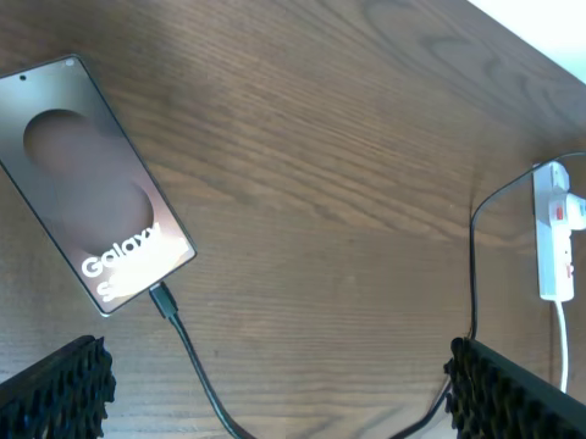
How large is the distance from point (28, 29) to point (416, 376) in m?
0.458

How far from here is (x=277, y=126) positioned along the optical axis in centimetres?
36.3

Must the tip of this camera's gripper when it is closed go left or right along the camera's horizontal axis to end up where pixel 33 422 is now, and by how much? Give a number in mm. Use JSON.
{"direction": "left", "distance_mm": 43}

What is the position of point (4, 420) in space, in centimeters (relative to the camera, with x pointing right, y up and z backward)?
(-4.4, -3.1, -6.0)

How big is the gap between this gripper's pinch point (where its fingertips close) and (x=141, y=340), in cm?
21.6

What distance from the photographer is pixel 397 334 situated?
1.366ft

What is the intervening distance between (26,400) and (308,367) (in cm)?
31.0

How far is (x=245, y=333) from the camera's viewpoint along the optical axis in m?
0.322

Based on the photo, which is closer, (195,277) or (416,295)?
(195,277)

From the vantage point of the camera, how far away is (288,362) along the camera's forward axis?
0.341 meters

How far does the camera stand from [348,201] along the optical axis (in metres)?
0.401

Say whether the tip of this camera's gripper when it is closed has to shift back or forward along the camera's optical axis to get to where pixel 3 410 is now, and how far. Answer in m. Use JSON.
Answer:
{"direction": "back", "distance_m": 0.035}

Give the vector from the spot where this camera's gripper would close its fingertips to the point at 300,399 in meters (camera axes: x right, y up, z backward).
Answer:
(0.009, -0.122, -0.248)

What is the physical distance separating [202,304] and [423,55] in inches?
16.13

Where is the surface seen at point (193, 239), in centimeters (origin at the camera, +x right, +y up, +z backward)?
(-7.7, -1.6, -30.7)

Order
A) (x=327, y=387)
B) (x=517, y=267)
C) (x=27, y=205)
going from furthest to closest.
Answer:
(x=517, y=267) > (x=327, y=387) > (x=27, y=205)

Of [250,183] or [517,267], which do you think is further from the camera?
[517,267]

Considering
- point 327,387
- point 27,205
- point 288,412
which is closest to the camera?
point 27,205

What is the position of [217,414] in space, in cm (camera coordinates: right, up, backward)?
(-5.6, -14.6, -29.6)

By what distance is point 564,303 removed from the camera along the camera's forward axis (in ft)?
2.078

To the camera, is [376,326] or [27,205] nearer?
[27,205]

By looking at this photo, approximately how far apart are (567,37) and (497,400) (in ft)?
2.633

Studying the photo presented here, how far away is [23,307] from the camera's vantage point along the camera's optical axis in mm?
241

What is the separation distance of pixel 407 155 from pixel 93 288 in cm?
35.3

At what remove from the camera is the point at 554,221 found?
576mm

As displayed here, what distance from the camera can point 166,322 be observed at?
28.8cm
